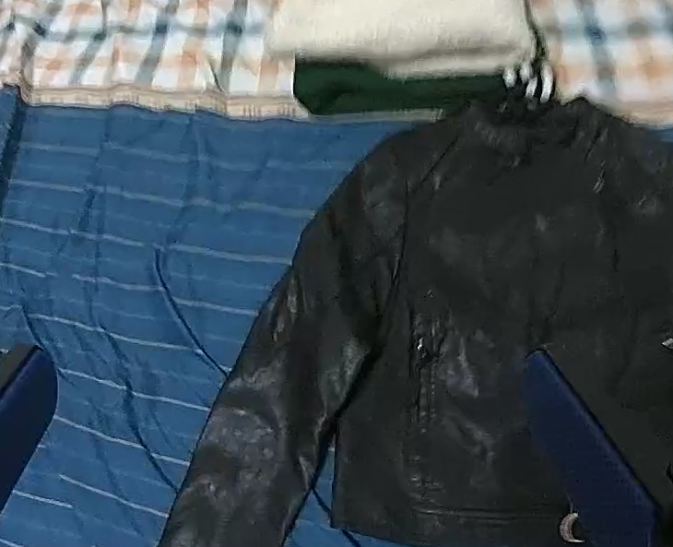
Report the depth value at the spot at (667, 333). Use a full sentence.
The z-distance from the camera to the spot at (667, 333) is 63.7 centimetres.
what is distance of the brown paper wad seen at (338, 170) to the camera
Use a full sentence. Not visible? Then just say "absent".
absent
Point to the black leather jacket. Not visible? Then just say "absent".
(521, 331)
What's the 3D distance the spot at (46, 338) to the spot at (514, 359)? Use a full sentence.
The Euclidean distance from the spot at (46, 338) to the spot at (514, 359) measures 67.1 centimetres.
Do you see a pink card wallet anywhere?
no
